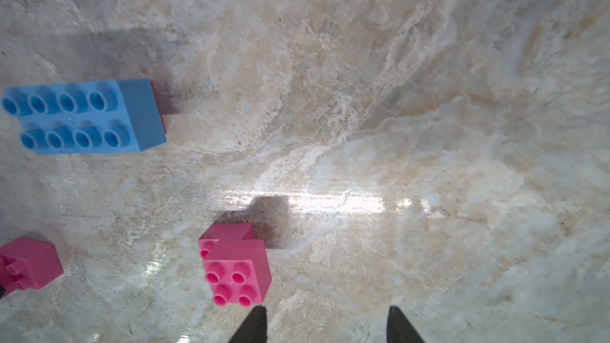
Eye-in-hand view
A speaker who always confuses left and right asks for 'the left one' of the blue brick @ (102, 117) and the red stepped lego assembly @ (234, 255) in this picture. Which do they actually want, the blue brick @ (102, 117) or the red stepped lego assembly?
the red stepped lego assembly

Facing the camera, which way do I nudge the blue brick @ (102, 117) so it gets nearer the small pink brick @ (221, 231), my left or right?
left

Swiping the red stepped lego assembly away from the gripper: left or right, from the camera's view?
left

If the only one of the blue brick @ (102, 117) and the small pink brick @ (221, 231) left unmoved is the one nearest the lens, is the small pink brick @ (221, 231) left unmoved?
no

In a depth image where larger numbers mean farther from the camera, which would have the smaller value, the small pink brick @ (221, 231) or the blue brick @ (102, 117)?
the blue brick

